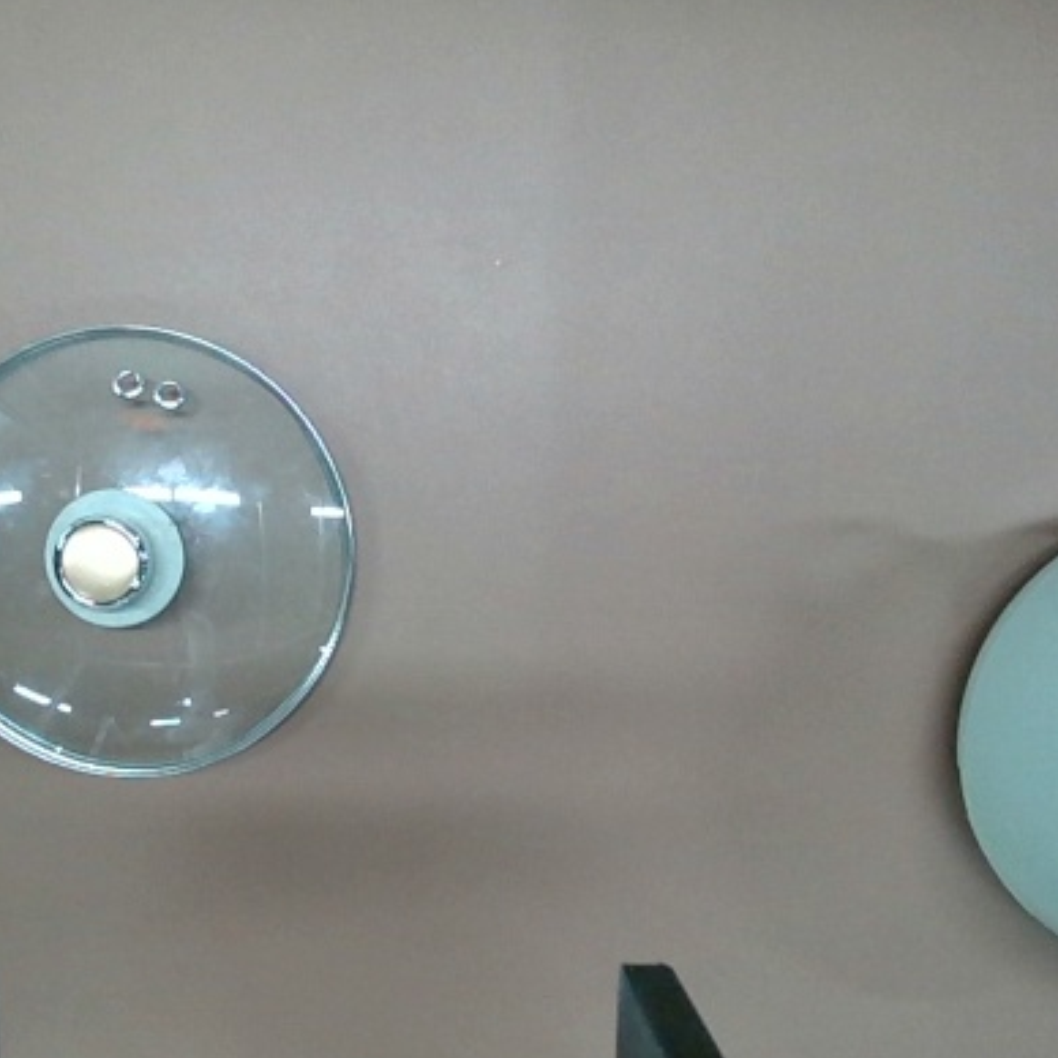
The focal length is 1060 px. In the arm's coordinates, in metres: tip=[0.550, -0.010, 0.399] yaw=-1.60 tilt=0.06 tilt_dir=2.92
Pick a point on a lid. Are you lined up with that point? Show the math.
Lid: pixel (129, 535)
Going straight down, the gripper lands at: (366, 596)
Gap right in the image ≈ -0.112 m
Gap up in the image ≈ 0.039 m
Image right, in the arm's axes = (cos(yaw), sin(yaw)) = (cos(-1.60), sin(-1.60)) = (-0.029, -1.000)
Image up, in the arm's axes = (-sin(yaw), cos(yaw)) = (1.000, -0.029)
Move = gap right * image right + gap up * image up = -0.112 * (-0.029, -1.000) + 0.039 * (1.000, -0.029) = (0.042, 0.111) m
Goal = tip + move = (0.550, -0.010) + (0.042, 0.111) = (0.592, 0.101) m
Length of the move = sqrt(0.042^2 + 0.111^2) = 0.119 m
Lined up (within 0.02 m)? 0.119 >= 0.02, so no
